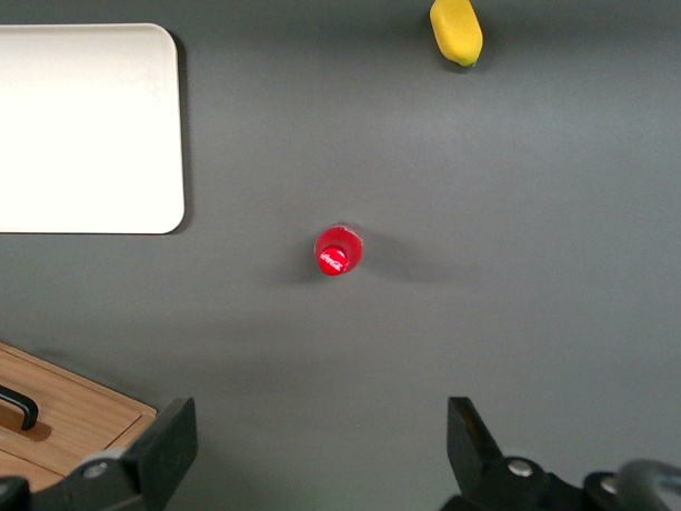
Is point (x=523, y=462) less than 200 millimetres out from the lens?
Yep
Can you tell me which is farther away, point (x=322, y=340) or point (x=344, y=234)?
point (x=322, y=340)
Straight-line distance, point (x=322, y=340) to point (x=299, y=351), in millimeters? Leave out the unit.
36
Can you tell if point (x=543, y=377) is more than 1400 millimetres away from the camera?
Nope
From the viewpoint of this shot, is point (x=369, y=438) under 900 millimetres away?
Yep
